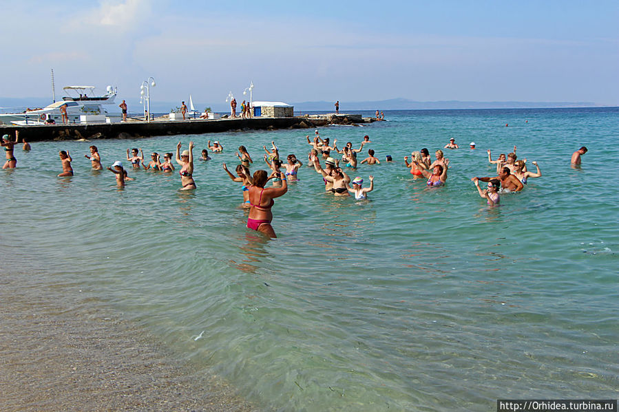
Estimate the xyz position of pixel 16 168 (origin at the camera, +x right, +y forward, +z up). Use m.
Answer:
(-11.25, 19.38, 1.45)

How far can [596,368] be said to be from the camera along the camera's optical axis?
4.32m

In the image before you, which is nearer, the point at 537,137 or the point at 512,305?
the point at 512,305

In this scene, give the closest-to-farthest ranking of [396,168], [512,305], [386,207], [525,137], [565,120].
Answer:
[512,305], [386,207], [396,168], [525,137], [565,120]

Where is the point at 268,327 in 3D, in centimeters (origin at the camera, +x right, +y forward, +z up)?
(-41, 504, -121)

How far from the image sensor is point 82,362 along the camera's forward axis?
4367mm

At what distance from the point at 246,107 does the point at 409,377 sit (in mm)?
46279

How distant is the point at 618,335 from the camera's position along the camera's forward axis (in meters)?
4.95

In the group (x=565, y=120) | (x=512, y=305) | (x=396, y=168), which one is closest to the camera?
(x=512, y=305)

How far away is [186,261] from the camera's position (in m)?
7.30

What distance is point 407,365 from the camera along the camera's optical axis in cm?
434

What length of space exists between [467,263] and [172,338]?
4421mm

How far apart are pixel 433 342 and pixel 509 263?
314 centimetres

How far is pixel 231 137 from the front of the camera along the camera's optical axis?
36.6 meters

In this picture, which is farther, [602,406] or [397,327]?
[397,327]

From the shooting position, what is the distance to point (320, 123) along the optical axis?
54.1m

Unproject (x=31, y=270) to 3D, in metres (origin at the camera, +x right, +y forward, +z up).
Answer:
(-3.83, 6.96, -0.89)

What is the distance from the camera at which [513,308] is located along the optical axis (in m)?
5.61

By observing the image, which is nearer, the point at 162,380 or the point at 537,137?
the point at 162,380

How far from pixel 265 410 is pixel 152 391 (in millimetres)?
913

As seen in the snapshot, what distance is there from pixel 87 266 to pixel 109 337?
8.75 feet

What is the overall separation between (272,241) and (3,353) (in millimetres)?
4555

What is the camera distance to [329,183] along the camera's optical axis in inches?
515
